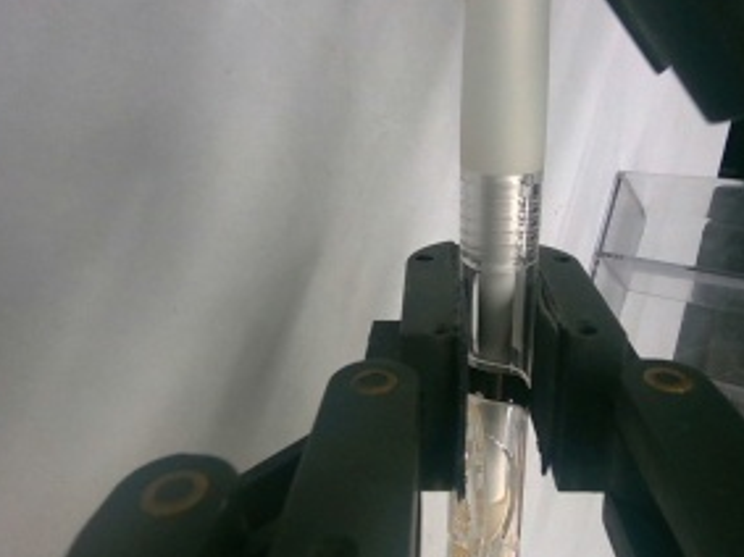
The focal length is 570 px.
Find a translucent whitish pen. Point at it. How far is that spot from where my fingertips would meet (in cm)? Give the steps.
Where the fingertips would meet: pixel (483, 292), depth ≈ 11.2 cm
Translucent whitish pen: pixel (527, 1), depth ≈ 8.2 cm
Ahead = object depth − fingertip depth = 8.2 − 11.2 = -3.0 cm
Right of the fingertips ≈ 0.4 cm
Down from the fingertips ≈ -4.4 cm
Total distance = √(ahead² + right² + down²) = √((-3.0)² + 0.4² + (-4.4)²) = 5.3 cm
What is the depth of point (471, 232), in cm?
9.1
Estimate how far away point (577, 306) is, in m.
0.08
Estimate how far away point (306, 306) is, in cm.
12.1
